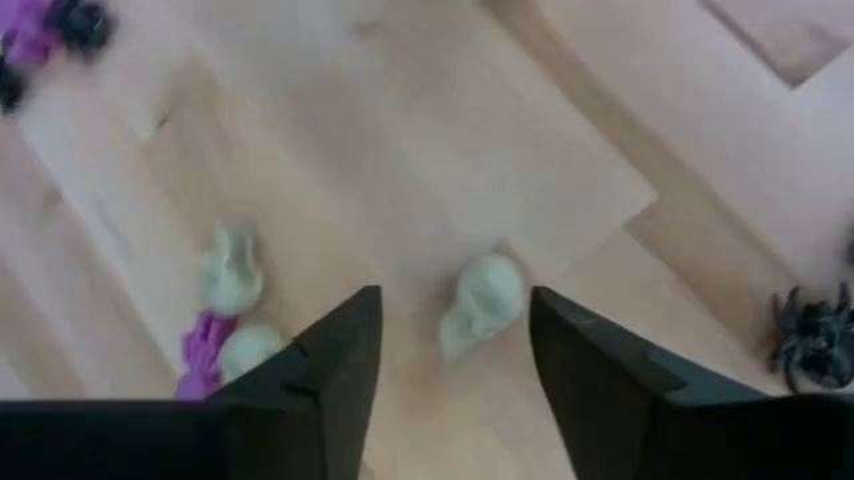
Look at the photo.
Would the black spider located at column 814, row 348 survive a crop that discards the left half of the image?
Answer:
Yes.
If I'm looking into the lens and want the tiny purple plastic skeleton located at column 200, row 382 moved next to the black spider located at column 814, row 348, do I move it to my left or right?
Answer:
Left.
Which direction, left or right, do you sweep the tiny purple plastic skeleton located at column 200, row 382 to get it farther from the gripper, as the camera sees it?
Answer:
Left.
